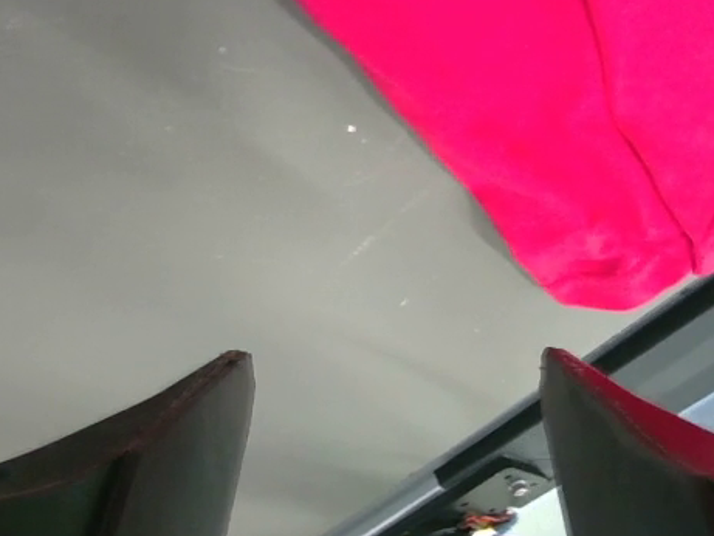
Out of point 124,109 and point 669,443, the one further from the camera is point 124,109.
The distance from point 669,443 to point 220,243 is 158 mm.
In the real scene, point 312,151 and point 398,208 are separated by 43 mm, point to point.
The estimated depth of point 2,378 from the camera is 224 mm.
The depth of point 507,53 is 180 mm.
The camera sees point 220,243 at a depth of 208 mm.
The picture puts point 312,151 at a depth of 191 mm.
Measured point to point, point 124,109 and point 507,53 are 110 mm apart.
